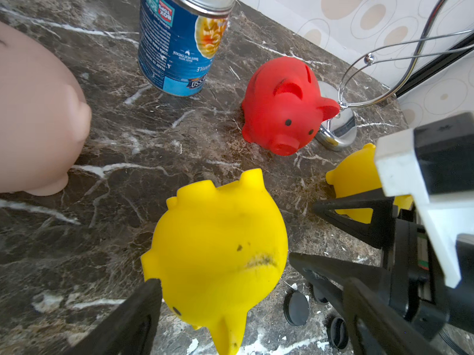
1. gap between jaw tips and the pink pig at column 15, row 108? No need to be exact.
approx. 0.15 meters
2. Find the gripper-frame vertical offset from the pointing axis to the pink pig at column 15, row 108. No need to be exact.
0.07 meters up
